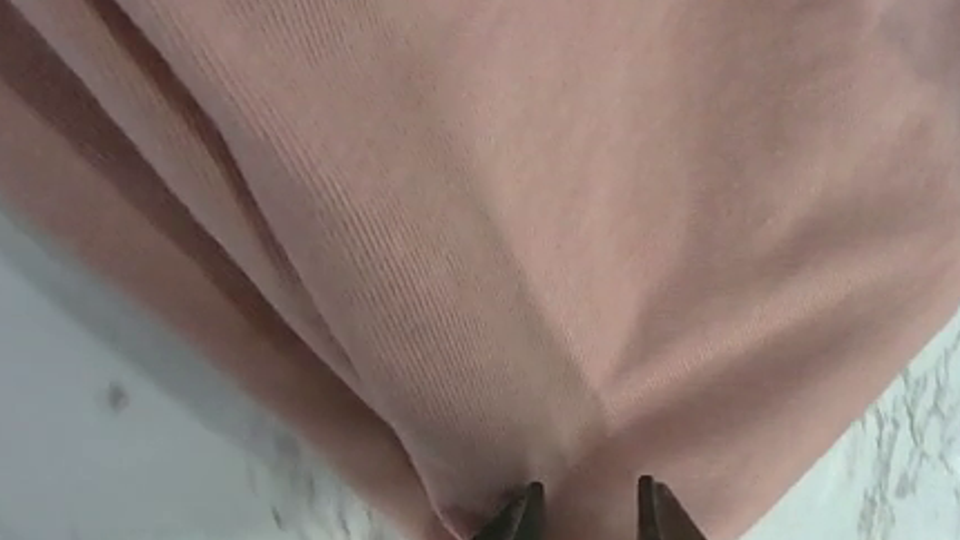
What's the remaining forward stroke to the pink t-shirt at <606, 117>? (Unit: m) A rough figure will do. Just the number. 0.06
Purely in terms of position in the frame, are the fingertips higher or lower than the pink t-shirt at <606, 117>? lower
